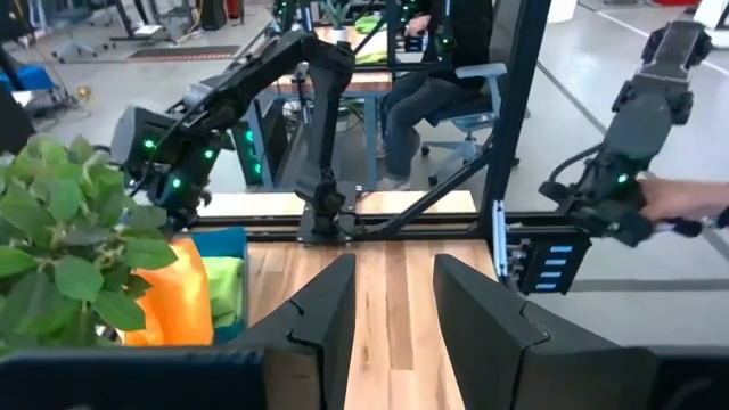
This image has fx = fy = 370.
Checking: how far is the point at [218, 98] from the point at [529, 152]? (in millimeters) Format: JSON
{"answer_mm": 2634}
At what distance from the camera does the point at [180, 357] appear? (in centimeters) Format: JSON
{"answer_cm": 3.4}
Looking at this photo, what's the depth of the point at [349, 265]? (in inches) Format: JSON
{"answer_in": 3.8}
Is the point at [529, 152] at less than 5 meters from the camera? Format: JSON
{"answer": true}
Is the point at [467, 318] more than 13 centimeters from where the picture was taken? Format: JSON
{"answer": false}
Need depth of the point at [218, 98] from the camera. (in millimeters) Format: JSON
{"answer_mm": 501}
